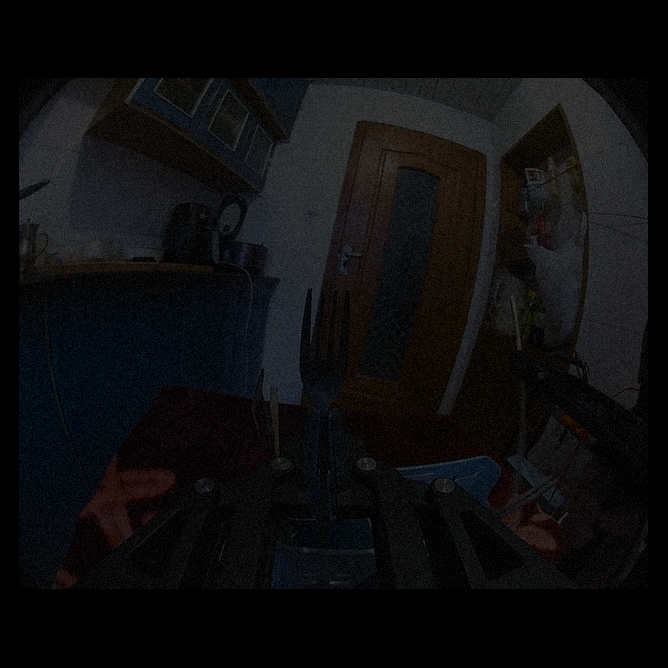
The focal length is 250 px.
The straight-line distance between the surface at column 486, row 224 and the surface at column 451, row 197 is 26.9 cm.
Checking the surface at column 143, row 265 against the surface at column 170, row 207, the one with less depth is the surface at column 143, row 265.
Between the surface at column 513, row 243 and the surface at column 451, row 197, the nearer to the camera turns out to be the surface at column 513, row 243.
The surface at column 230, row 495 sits 6.1 cm from the camera.
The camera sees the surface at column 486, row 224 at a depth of 120.5 cm.
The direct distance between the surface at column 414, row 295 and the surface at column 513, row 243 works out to 64.3 cm.
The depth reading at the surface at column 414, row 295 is 134.4 cm.
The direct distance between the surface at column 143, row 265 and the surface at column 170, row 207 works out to 79.7 cm.
